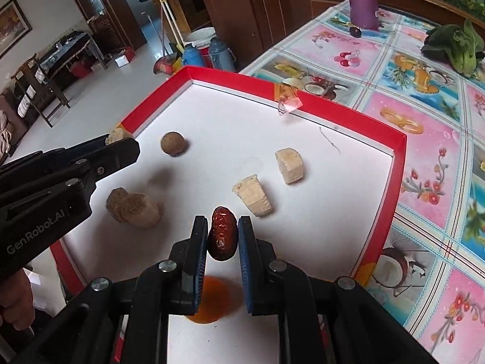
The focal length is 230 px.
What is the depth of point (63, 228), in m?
0.08
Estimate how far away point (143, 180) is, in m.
0.21
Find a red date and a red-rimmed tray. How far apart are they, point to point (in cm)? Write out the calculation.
Red date: pixel (222, 238), depth: about 11.3 cm
Red-rimmed tray: pixel (397, 151), depth: about 15.0 cm
Offset across the image: about 15.7 cm
Depth offset = 15.0 - 11.3 = 3.7 cm
Straight-line distance = sqrt(offset across the image^2 + depth offset^2) = sqrt(15.7^2 + 3.7^2) = 16.1 cm
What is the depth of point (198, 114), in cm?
24.6
